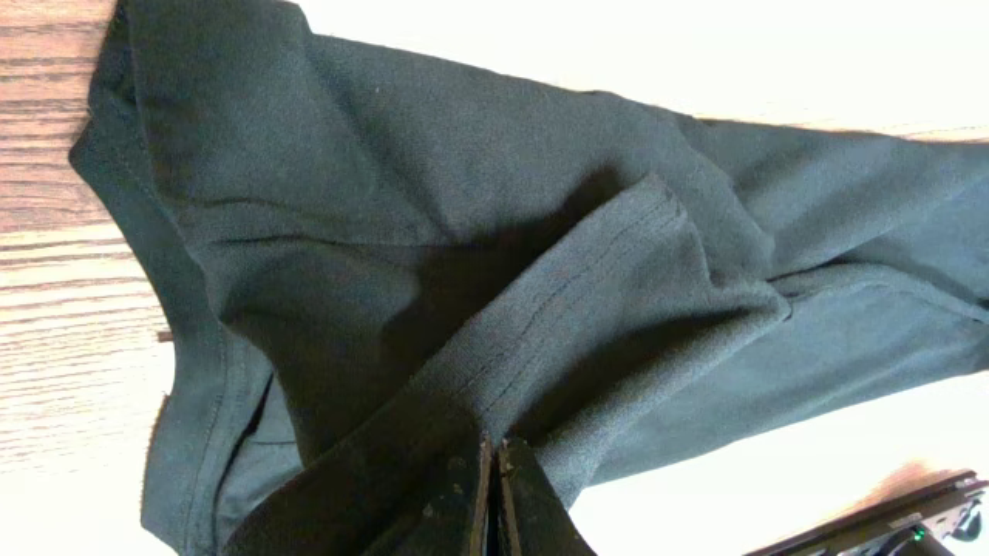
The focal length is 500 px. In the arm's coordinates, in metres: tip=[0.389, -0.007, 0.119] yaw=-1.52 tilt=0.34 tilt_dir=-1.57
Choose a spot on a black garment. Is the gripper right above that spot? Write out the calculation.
Black garment: at (418, 193)
Spot straight below the gripper: (393, 235)
Error right in the image: about 0.011 m
Error up in the image: about 0.015 m
Image right, in the arm's axes = (cos(yaw), sin(yaw)) = (cos(-1.52), sin(-1.52)) = (0.051, -0.999)
Image up, in the arm's axes = (-sin(yaw), cos(yaw)) = (0.999, 0.051)
Move = error right * image right + error up * image up = 0.011 * (0.051, -0.999) + 0.015 * (0.999, 0.051) = (0.016, -0.010) m
Target = tip + move = (0.389, -0.007) + (0.016, -0.010) = (0.405, -0.017) m
Distance to move = sqrt(0.016^2 + (-0.010)^2) = 0.019 m
Lined up (within 0.02 m)? 0.019 < 0.02, so yes
